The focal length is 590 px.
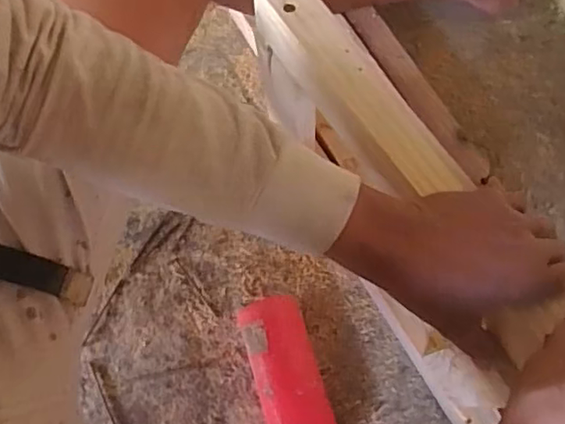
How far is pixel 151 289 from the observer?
71.1cm

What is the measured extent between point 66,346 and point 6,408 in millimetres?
64

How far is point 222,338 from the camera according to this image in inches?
27.05

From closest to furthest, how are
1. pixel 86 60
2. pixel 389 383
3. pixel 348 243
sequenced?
pixel 86 60
pixel 348 243
pixel 389 383

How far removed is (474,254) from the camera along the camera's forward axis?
348mm

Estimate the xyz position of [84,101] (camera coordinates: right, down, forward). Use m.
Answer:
(-0.111, -0.062, 0.332)

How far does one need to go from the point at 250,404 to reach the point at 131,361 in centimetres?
14.8

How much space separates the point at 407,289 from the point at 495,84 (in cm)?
48.1

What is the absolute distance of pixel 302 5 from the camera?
460 mm

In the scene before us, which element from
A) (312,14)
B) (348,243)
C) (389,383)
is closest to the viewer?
(348,243)

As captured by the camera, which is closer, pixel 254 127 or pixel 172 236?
pixel 254 127

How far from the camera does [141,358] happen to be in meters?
0.69

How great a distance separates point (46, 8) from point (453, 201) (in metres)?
0.27

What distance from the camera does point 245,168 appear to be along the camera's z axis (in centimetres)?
34.5

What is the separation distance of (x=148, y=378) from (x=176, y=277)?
0.12m

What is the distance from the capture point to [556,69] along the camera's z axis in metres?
0.75

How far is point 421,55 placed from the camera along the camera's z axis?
778 millimetres

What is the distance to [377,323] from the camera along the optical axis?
2.209ft

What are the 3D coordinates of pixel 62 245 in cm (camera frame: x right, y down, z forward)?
(-17.0, 2.6, 46.1)

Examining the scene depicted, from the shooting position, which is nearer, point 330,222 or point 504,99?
point 330,222

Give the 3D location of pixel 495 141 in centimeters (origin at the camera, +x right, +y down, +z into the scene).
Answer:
(27.2, -9.0, 74.0)

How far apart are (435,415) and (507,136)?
1.160 ft

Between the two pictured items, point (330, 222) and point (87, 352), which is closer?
point (330, 222)
